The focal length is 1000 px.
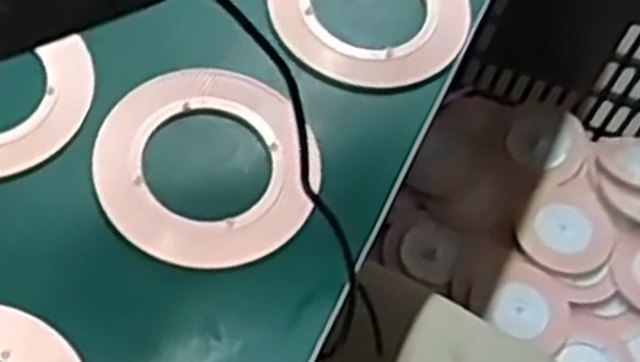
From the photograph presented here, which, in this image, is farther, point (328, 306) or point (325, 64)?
point (325, 64)

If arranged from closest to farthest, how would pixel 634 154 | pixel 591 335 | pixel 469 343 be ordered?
pixel 469 343
pixel 591 335
pixel 634 154

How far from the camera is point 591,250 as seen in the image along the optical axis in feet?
3.487

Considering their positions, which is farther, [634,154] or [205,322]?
[634,154]

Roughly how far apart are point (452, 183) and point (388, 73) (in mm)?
609

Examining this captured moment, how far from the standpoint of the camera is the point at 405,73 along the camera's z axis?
1.643ft

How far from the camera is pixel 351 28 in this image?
506 millimetres

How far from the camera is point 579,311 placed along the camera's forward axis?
41.09 inches

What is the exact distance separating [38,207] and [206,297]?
8.5 centimetres

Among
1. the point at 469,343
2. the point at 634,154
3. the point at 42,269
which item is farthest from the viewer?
the point at 634,154

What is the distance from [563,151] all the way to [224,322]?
0.776 metres

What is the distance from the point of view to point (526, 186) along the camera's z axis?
1.118 m

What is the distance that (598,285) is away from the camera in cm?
105.4

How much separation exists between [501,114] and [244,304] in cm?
78.9

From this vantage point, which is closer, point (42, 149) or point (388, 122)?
point (42, 149)

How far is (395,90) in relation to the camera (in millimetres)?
498

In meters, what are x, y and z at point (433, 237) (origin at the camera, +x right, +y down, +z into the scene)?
(0.118, 0.060, 1.072)

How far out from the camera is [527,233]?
1.060m

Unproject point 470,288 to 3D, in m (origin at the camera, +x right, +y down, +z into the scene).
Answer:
(0.151, 0.109, 1.034)

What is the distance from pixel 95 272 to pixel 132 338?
3.4cm

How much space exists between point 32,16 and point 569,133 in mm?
931

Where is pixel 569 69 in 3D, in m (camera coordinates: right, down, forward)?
(0.269, -0.121, 1.112)

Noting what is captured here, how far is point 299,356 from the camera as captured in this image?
421 mm
